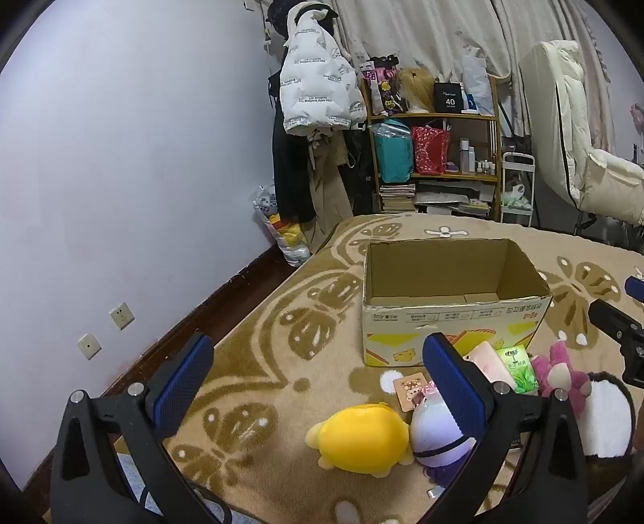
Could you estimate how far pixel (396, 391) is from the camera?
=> 10.4 in
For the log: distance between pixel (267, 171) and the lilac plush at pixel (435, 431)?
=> 56.9 in
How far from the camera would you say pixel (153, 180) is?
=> 32.5 in
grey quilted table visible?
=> no
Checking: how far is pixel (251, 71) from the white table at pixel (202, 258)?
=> I can't find the white table in this picture.
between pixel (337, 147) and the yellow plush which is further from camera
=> pixel (337, 147)
